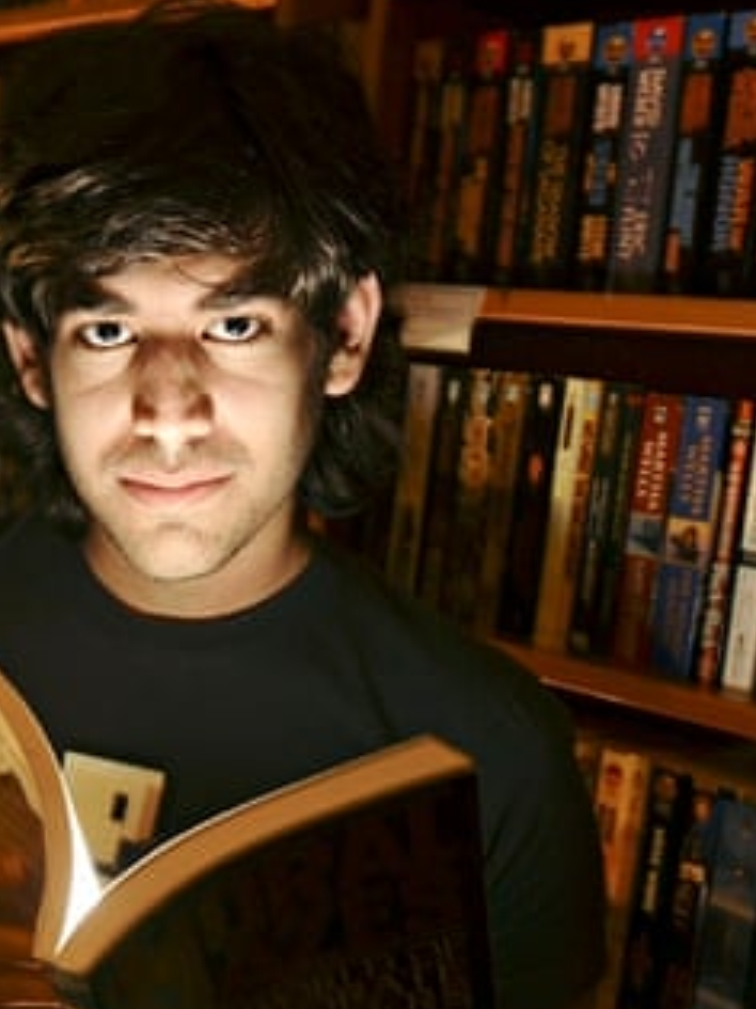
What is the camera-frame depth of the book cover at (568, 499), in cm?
114.2
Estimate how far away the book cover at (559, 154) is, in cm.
112.9
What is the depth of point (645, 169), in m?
1.080
